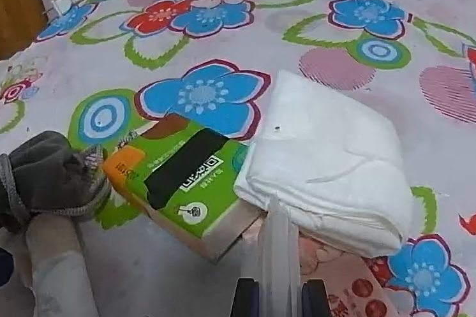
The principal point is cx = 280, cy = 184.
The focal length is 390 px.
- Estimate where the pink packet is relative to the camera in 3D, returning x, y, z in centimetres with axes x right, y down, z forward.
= [3.6, 4.6, 14.5]
